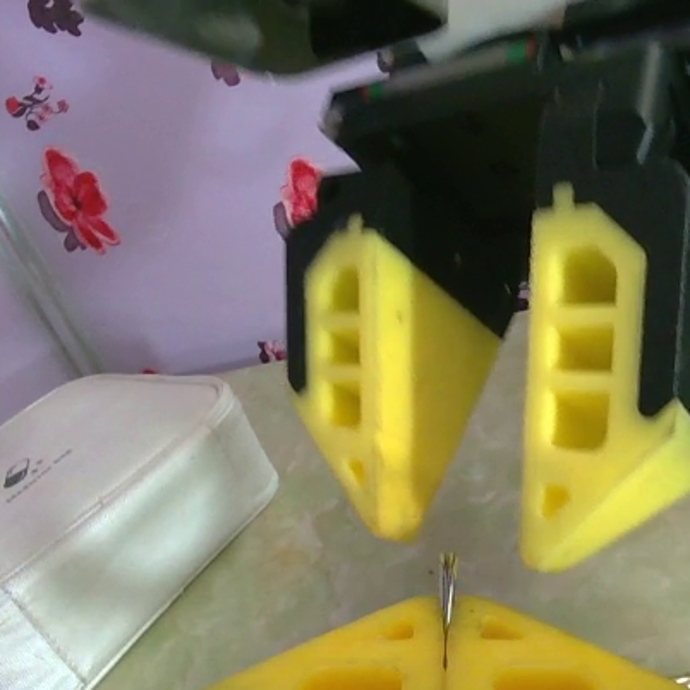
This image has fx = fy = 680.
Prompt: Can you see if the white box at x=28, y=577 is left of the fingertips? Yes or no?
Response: yes

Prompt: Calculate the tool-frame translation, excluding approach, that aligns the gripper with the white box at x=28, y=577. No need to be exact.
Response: left: 231 mm, then down: 202 mm

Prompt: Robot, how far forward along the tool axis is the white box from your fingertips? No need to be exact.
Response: 196 mm

